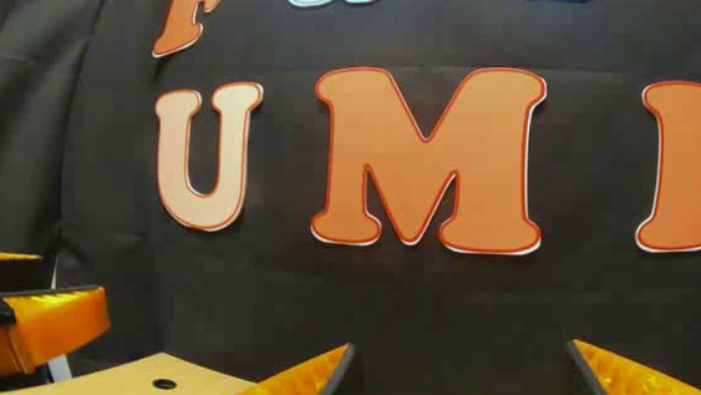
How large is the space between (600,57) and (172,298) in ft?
3.31

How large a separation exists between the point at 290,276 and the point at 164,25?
76.1 cm

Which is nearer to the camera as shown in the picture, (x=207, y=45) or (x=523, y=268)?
(x=523, y=268)

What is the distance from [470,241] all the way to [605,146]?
265 millimetres

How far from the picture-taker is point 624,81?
1.566 ft

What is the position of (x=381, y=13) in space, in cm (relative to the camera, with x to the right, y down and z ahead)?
(3.9, -37.0, 64.2)

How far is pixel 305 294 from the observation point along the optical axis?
70.2cm

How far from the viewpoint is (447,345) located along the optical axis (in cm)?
60.7

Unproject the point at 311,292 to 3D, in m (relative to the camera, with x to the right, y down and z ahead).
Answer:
(-0.075, 0.190, 0.696)

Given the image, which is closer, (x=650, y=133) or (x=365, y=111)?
(x=650, y=133)

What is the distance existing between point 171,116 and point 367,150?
48.7 cm

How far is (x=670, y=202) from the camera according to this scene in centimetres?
45.3

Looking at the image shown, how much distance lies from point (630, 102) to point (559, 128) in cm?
12.7

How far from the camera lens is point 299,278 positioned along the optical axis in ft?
2.31

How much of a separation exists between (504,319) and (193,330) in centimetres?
66.1

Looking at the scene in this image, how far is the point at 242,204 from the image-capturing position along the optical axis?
29.45 inches

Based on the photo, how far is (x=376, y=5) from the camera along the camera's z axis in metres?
0.65

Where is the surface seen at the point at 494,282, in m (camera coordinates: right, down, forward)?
(0.215, 0.151, 0.570)

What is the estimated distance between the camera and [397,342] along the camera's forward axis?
0.64 m

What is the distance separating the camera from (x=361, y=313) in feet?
2.17

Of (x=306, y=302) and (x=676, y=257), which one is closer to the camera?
(x=676, y=257)
